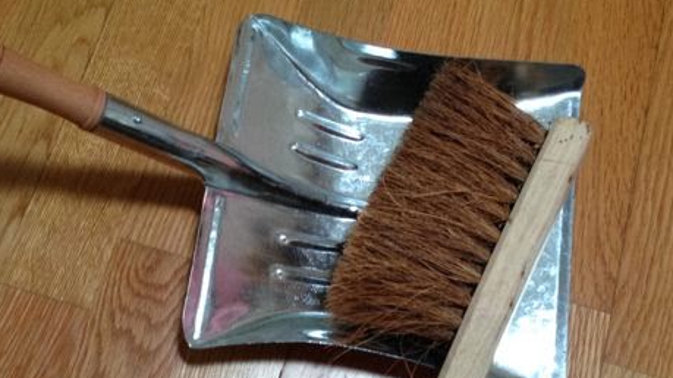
Let me know the depth of the scrubbing brush located at (450, 264). Give it in centimetres. Just the number.
71.1
how far apart the scrubbing brush located at (450, 264) and the metal dustpan located at (345, 157)
Give it in centimetres. Just the number.
11.3
Could you estimate how far point (615, 301) is from the camera? Give it in centimetres. Just the number.
78.0
what's the real distance the wooden brush handle located at (474, 347) to point (311, 317)
Give it in centimetres. Just the number.
11.3
Looking at this photo, what's the depth of the wooden brush handle located at (474, 347)? Give it in centimetres. Just the number.
67.7
